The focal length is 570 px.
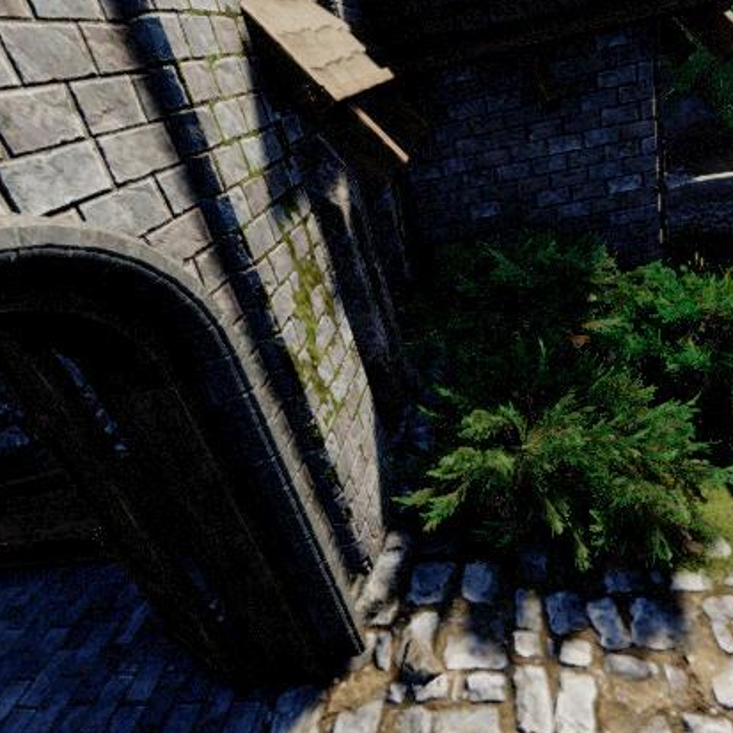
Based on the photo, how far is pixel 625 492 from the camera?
137 inches

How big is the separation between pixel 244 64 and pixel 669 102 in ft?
73.9

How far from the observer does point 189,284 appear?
91.2 inches

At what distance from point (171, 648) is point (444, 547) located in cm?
186

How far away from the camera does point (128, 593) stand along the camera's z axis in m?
4.59

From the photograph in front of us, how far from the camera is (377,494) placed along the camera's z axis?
4.13 meters

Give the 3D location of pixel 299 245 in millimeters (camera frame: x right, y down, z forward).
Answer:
(-373, -723, 3389)

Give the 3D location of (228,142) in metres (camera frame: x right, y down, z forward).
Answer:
(-0.64, -1.08, 2.77)

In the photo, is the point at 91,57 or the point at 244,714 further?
the point at 244,714

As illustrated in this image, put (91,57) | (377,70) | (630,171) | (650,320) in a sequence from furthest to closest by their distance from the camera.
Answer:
(630,171) > (650,320) > (377,70) > (91,57)

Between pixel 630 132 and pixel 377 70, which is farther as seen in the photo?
pixel 630 132

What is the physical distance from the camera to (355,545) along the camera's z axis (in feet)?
12.2

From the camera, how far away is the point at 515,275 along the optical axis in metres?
4.97

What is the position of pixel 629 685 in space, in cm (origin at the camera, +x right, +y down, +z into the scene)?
(144, 172, 302)

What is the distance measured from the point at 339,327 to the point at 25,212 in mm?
2188

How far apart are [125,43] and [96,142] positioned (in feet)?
1.72

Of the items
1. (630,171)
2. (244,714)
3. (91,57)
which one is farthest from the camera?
(630,171)

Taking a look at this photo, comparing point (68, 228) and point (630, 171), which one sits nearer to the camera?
point (68, 228)

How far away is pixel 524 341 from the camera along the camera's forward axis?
4845mm

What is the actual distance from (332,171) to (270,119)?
3.92ft

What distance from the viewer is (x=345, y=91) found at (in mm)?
3372

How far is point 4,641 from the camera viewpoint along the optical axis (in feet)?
15.0

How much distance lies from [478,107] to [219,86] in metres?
3.90
